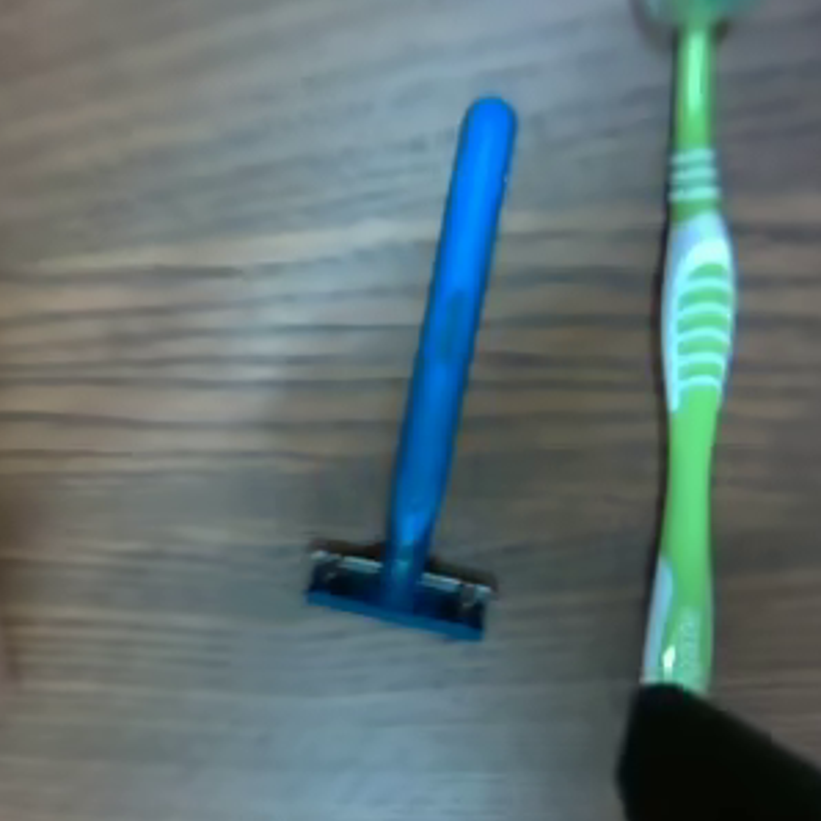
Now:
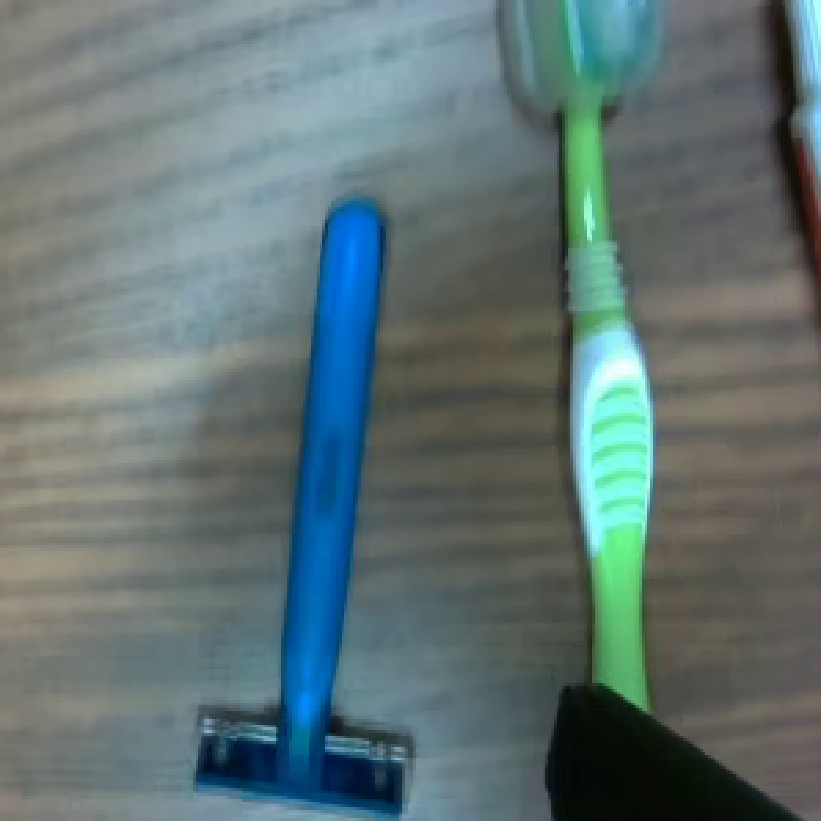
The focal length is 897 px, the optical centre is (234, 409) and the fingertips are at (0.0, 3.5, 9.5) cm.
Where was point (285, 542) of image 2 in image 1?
[402, 398]
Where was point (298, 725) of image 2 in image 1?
[398, 562]
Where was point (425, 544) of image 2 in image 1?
[524, 407]
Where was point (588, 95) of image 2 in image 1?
[703, 13]
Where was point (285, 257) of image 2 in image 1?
[424, 148]
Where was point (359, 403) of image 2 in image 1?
[480, 274]
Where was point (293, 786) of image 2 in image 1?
[389, 614]
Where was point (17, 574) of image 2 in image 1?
[166, 412]
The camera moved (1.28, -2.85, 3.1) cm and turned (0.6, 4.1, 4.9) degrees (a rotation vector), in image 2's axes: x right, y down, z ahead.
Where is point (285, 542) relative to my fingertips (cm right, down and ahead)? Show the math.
Match in image 1: (402, 398)
Lens distortion: small
With the camera's turn undone = (402, 398) rotated by (-0.6, -4.1, -4.9) degrees = (335, 396)
Parallax in y = 396 − 542 = -146 px
Pixels from centre = 396 − 409 = -13 px
Depth = (focal length × move down − pixels from centre × move ahead) / parallax = (897 × (-2.85) − (-13) × 3.1) / (-146) = (-2556.45 − (-40.3)) / (-146) = -2516.15 / (-146) = 17.2 cm
Right of the camera = (x − centre x) × depth / focal length = (285 − 234) × 17.2 / 897 = 1.0 cm
Down from the camera = (y − centre y) × depth / focal length = (542 − 409) × 17.2 / 897 = 2.6 cm
Offset = (right, down, depth) − fingertips = (1.0, 2.6, 17.2) − (0.0, 3.5, 9.5) = (1.0, -0.9, 7.7) cm
If I closed now, would that point be between the fingertips? no
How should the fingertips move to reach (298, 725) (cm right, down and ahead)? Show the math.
Match in image 1: (398, 562)
Lens distortion: small
With the camera's turn undone = (398, 562) rotated by (-0.6, -4.1, -4.9) degrees = (345, 558)
Parallax in y = 558 − 725 = -167 px
Pixels from centre = 558 − 409 = 149 px
Depth = (focal length × move down − pixels from centre × move ahead) / parallax = (897 × (-2.85) − 149 × 3.1) / (-167) = (-2556.45 − 461.9) / (-167) = -3018.35 / (-167) = 18.1 cm
Right of the camera = (x − centre x) × depth / focal length = (298 − 234) × 18.1 / 897 = 1.3 cm
Down from the camera = (y − centre y) × depth / focal length = (725 − 409) × 18.1 / 897 = 6.4 cm
Offset = (right, down, depth) − fingertips = (1.3, 6.4, 18.1) − (0.0, 3.5, 9.5) = (1.3, 2.9, 8.6) cm
If I closed now, would that point be between the fingertips? no
